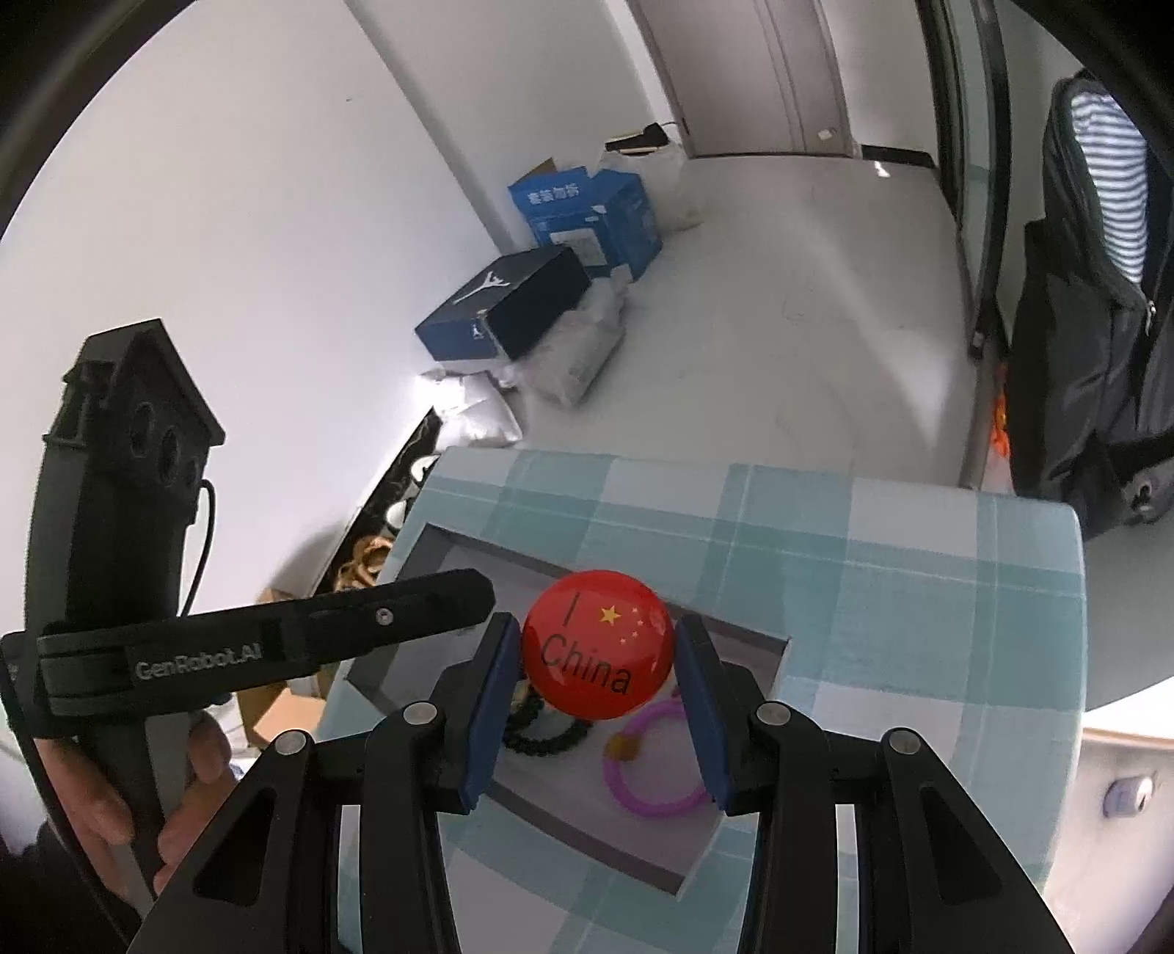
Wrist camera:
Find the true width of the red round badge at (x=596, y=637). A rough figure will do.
39 mm.
